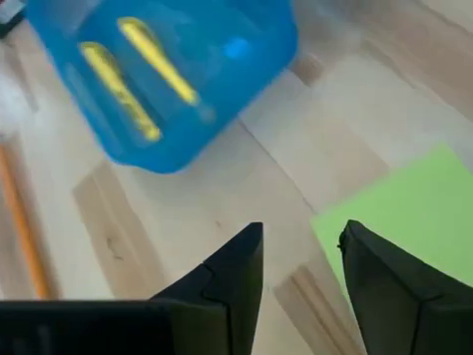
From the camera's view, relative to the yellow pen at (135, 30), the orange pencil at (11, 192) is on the left.
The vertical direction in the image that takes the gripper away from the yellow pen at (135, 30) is down.
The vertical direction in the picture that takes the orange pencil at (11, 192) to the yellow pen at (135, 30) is up.
